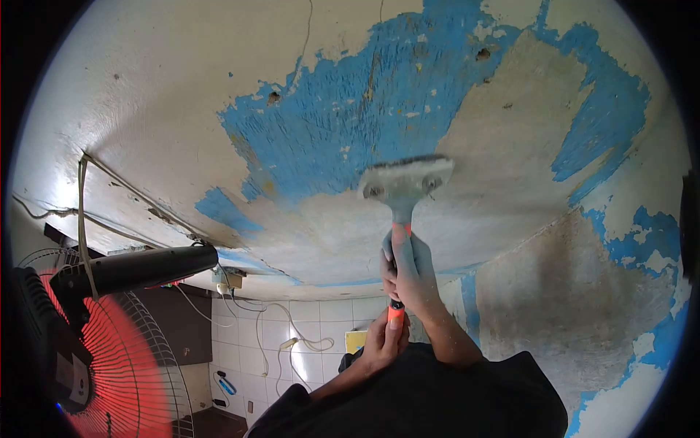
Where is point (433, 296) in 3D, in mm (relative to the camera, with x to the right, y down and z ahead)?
(95, 84, 253)

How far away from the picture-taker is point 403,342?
34.6 centimetres

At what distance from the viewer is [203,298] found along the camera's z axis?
1956mm

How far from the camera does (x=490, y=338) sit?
791mm

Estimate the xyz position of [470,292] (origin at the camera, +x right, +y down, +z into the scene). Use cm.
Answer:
(62.2, 35.3, 106.6)

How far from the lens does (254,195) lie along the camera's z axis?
0.848 ft

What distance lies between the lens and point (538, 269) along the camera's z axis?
49.4cm

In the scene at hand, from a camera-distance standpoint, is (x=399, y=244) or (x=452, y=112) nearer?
(x=452, y=112)

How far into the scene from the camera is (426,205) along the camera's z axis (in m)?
0.322

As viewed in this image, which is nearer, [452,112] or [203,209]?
[452,112]

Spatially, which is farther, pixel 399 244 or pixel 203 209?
pixel 203 209

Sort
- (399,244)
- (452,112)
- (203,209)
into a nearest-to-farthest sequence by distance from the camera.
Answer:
(452,112) < (399,244) < (203,209)

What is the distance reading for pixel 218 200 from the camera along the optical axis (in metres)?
0.260

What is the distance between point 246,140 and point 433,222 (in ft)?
1.069

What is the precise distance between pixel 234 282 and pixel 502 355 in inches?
41.30

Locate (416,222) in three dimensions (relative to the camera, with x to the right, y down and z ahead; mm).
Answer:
(105, -9, 378)

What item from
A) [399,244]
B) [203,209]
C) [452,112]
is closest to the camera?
[452,112]

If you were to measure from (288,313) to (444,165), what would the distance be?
209.5 cm

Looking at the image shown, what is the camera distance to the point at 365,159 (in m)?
0.217

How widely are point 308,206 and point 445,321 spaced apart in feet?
0.802

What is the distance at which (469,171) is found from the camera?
24.1 centimetres

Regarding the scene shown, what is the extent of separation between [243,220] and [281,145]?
18.6 cm

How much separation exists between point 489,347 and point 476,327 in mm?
171
